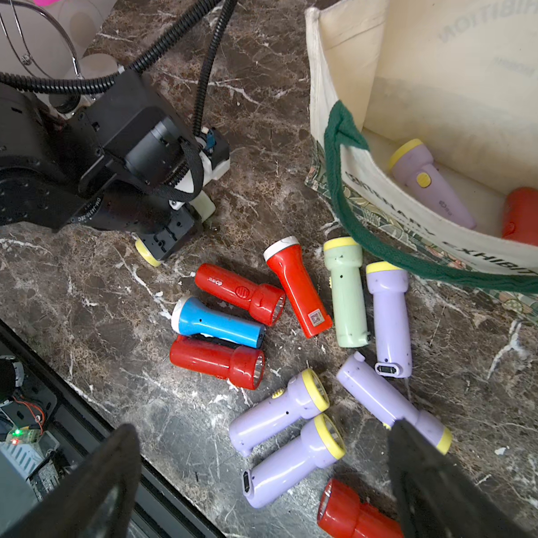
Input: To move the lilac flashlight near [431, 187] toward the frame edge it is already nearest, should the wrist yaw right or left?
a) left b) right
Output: a) left
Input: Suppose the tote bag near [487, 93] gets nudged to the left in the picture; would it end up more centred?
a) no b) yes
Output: b) yes
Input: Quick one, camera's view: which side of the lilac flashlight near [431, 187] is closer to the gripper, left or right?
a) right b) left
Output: b) left
